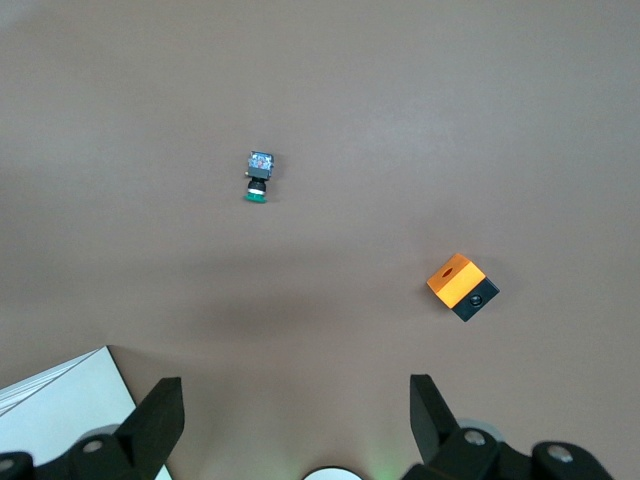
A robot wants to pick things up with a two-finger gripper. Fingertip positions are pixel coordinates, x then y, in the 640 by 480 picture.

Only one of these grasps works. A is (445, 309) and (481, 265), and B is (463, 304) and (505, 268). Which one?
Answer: A

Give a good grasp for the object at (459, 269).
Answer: [[438, 302], [484, 270]]

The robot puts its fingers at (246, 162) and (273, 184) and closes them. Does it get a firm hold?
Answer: Yes

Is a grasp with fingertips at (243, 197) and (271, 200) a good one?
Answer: Yes

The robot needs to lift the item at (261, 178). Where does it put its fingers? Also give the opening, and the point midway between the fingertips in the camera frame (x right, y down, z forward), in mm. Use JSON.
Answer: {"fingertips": [[242, 171], [276, 181]], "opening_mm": 59, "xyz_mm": [-103, -106, 636]}

